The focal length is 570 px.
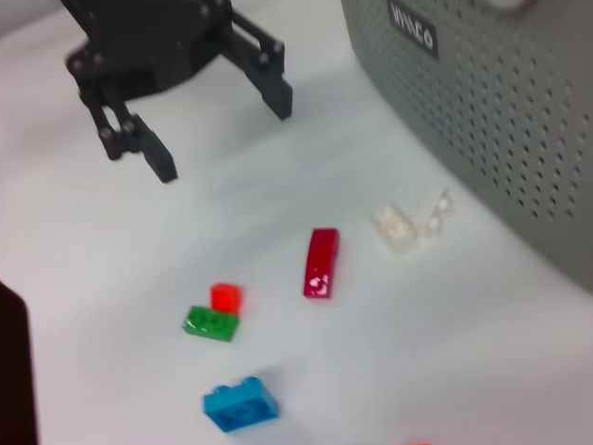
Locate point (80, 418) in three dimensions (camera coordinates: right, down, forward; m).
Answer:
(-0.125, 0.114, 0.335)

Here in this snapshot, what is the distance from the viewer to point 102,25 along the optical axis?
291mm

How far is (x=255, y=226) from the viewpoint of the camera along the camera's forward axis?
390mm

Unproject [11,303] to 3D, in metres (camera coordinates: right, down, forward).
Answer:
(-0.200, 0.057, 0.408)

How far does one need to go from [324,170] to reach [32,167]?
10.42 inches

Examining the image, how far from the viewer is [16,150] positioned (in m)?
0.52

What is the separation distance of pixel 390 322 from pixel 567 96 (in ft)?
0.50

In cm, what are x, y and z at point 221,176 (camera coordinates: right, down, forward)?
(-5.7, -3.4, 42.9)

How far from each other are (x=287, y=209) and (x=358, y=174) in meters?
0.06

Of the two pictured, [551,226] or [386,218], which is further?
[386,218]

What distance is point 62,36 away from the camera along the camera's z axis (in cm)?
63.3

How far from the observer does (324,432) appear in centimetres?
29.3

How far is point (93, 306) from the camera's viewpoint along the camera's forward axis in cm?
38.4

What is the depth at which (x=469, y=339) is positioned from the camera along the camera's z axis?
0.991ft

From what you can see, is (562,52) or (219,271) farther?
(219,271)

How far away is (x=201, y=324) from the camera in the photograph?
1.122 feet

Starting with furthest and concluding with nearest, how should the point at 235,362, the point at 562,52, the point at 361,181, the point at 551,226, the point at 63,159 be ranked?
the point at 63,159, the point at 361,181, the point at 235,362, the point at 551,226, the point at 562,52

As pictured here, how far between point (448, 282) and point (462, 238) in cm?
3.1

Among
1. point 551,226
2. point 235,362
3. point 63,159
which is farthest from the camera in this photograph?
point 63,159

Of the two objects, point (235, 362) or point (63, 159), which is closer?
point (235, 362)

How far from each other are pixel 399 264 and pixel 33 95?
0.42 meters

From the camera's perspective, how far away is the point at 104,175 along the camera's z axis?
46.6 cm

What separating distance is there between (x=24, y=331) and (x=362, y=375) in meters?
0.23
